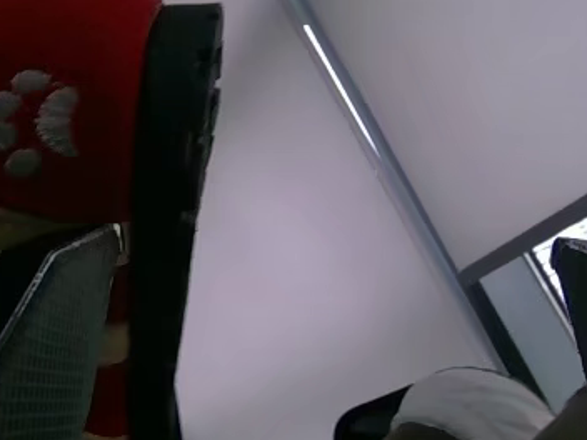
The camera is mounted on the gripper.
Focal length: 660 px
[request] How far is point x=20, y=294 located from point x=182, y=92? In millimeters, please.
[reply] 43 millimeters
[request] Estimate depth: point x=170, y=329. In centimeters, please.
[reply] 11.5 centimeters
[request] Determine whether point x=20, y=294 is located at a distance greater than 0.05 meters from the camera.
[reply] yes
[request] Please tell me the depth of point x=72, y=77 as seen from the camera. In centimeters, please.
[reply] 10.2 centimeters
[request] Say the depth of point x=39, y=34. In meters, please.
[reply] 0.103 meters
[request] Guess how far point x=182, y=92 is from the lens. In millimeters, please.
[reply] 104 millimeters
